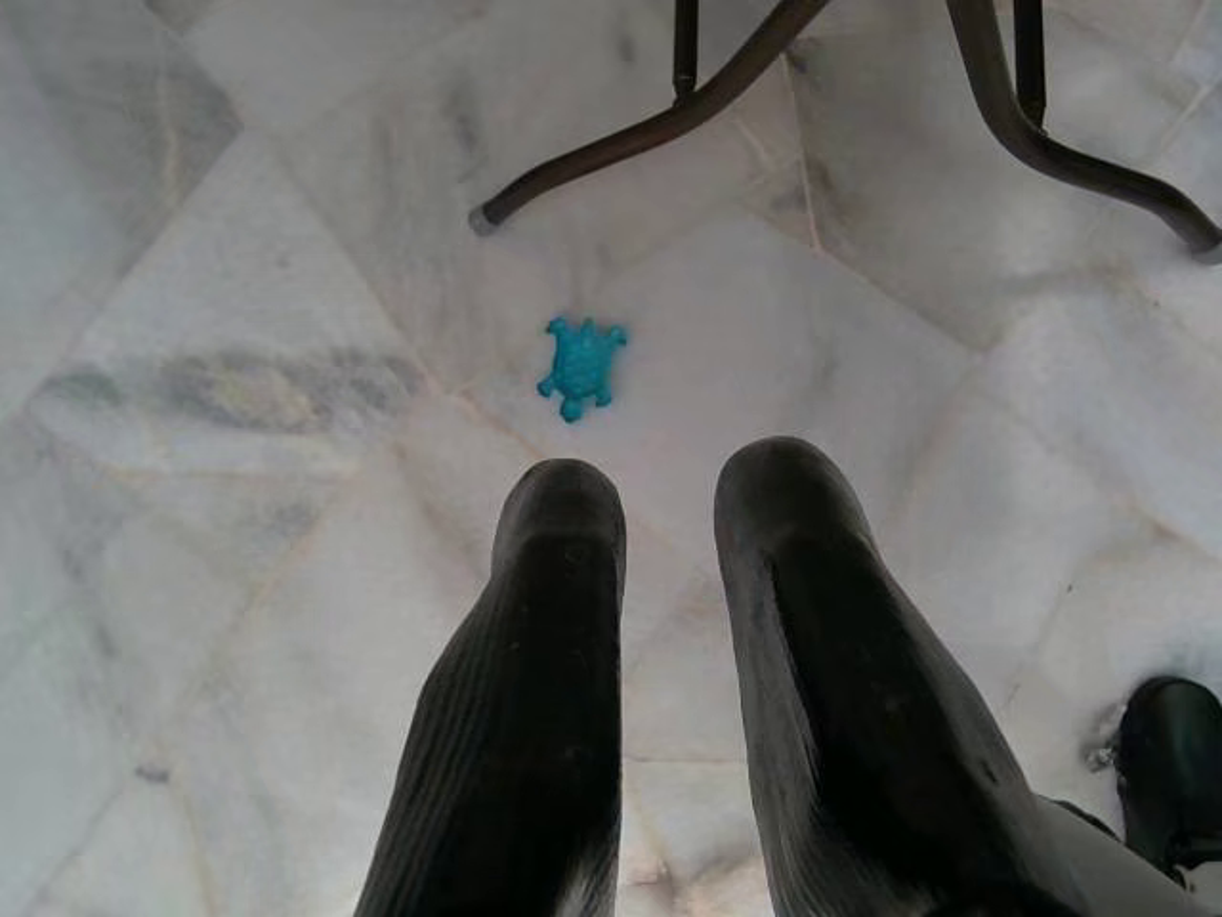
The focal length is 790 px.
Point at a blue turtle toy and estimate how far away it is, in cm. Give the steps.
Location: (583, 365)
Opposite edges: (567, 420), (590, 320)
Span in the image = √((590 − 567)² + (420 − 320)²) = 103 px
Real span ≈ 9.2 cm
Distance from the camera = focal length × real span ÷ span in the image = 790 × 9.2 ÷ 103 = 70.6 cm
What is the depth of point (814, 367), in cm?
69.2
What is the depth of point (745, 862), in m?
0.622
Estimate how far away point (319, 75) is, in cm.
78.4
